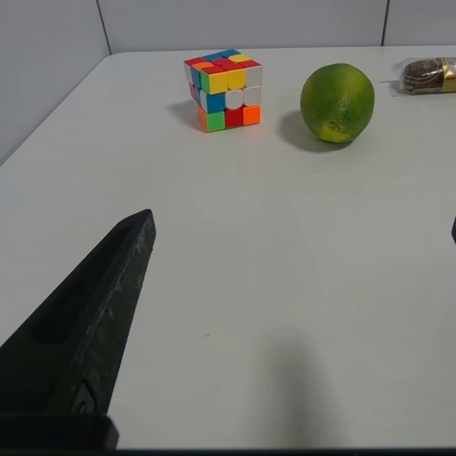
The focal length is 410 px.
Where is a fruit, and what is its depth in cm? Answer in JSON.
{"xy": [337, 101], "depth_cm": 33.2}
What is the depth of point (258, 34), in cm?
61.2
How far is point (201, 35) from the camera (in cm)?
61.3
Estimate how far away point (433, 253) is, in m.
0.266
